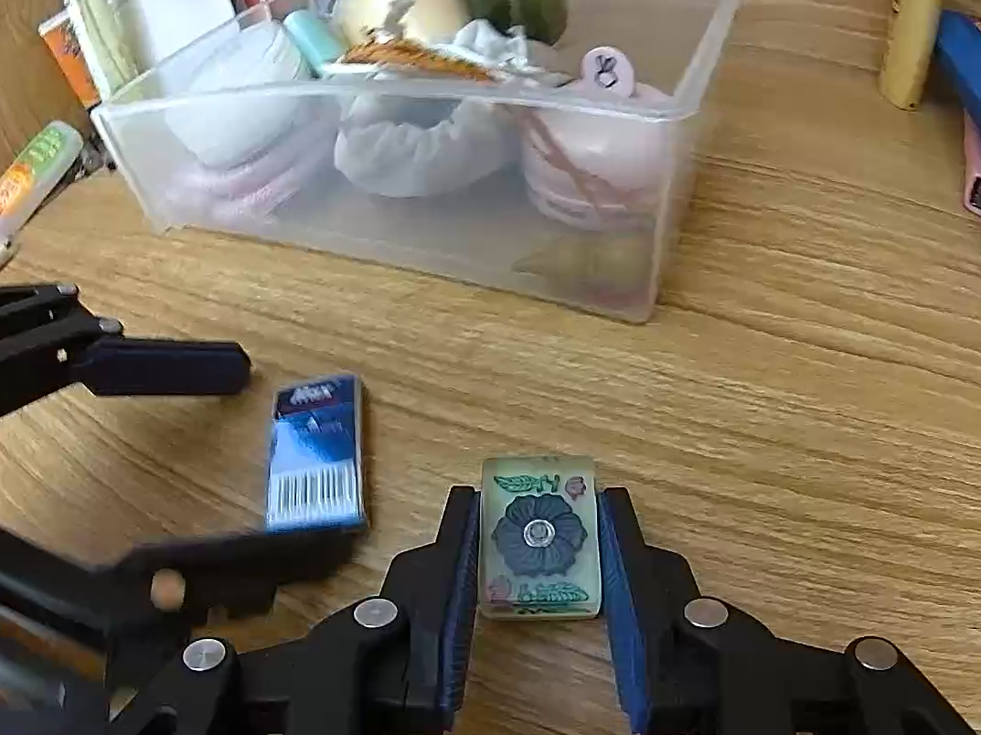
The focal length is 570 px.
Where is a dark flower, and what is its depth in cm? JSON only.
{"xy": [539, 537], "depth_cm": 11.6}
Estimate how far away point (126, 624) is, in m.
0.074
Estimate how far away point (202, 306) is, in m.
0.197
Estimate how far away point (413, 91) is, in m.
0.123
